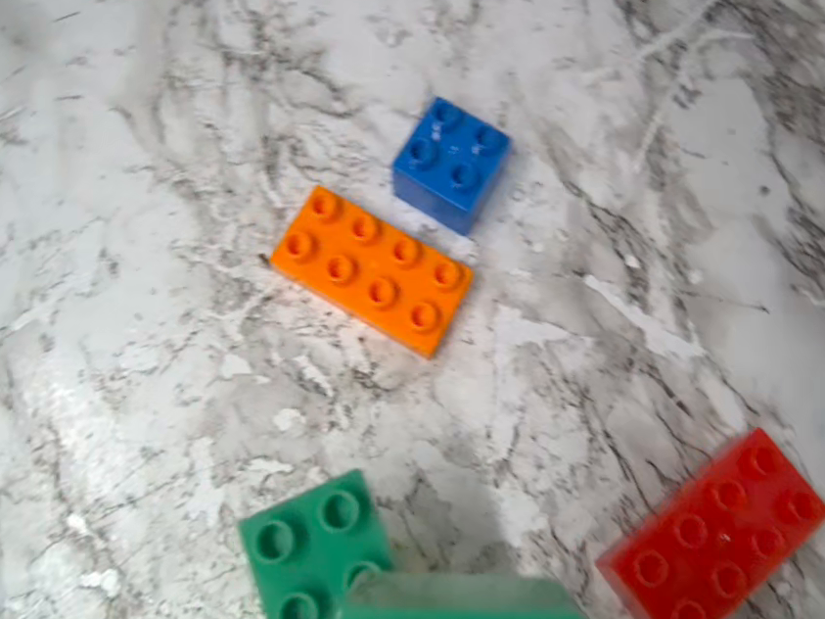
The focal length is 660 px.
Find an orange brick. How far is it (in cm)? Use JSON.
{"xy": [400, 285], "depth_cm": 22.5}
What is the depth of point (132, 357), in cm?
22.4
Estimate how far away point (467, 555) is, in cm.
21.2
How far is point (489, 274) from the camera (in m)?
0.24
